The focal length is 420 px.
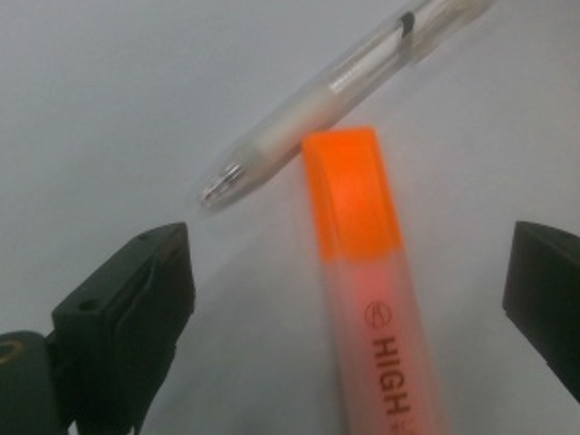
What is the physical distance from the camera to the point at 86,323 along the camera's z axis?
0.210 ft

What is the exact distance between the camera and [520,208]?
0.137 meters

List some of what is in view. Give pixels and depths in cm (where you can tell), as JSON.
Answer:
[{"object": "clear ballpoint pen", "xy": [334, 82]}, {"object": "orange highlighter pen", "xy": [361, 278], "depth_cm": 11.6}]

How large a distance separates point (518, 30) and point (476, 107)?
40 millimetres

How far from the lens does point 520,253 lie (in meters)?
0.088

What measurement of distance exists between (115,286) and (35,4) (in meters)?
0.132

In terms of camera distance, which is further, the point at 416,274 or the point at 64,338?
the point at 416,274

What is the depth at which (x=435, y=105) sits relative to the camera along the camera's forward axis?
0.146m

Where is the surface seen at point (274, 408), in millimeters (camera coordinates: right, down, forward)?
(-4, 54, 120)

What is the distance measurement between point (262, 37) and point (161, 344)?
0.114 meters

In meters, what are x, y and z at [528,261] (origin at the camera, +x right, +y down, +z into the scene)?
(0.050, 0.009, 0.086)

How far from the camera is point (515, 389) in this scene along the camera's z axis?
0.123 m

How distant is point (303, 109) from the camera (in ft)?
0.437

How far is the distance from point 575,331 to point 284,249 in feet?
0.260

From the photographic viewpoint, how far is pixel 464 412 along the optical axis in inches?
4.75

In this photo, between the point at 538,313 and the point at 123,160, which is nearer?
the point at 538,313

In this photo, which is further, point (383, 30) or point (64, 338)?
point (383, 30)

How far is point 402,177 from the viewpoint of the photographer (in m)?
0.138
